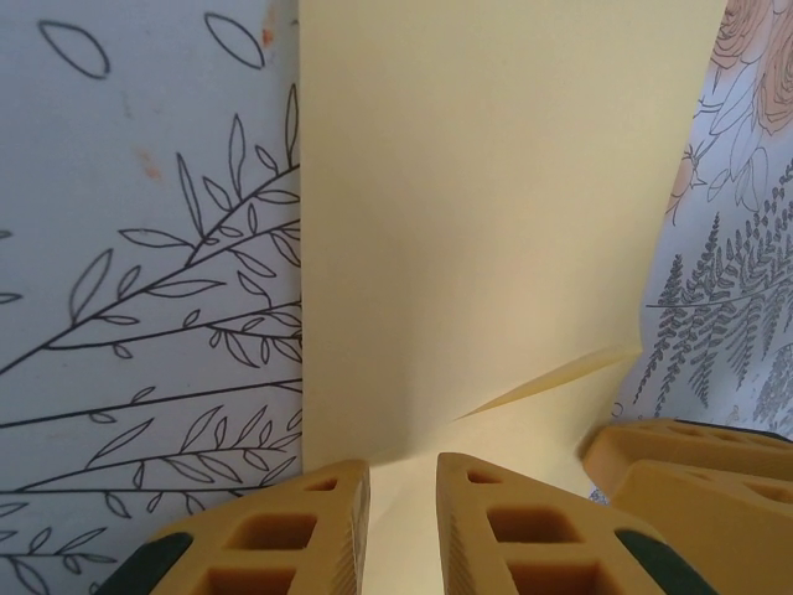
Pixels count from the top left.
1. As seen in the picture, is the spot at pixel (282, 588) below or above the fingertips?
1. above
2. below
2.
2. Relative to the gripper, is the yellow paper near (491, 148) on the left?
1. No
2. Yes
1.
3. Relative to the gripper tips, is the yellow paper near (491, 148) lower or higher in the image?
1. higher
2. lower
1.
